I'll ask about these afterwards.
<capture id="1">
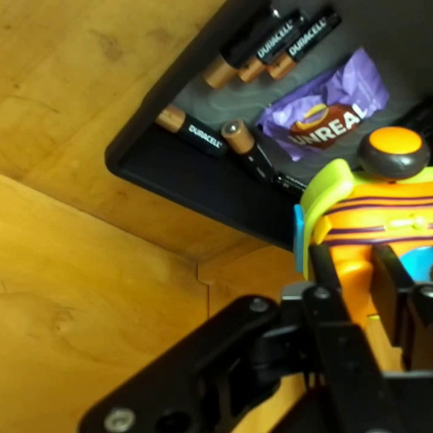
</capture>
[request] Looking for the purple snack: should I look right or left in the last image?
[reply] right
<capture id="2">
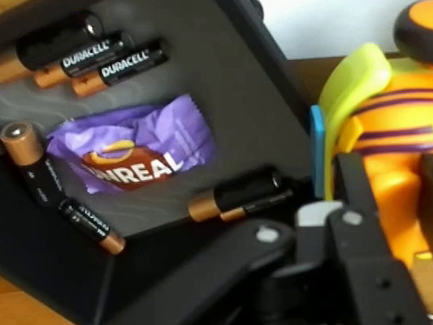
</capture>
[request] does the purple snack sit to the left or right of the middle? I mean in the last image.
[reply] left
